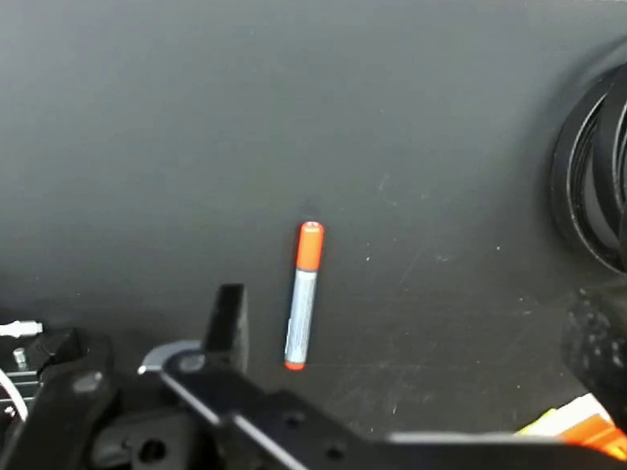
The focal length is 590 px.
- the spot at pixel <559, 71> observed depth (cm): 50
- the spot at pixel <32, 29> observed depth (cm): 41
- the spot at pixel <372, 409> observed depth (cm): 56
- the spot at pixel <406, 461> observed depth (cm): 9
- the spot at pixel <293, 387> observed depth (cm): 54
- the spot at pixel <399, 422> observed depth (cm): 57
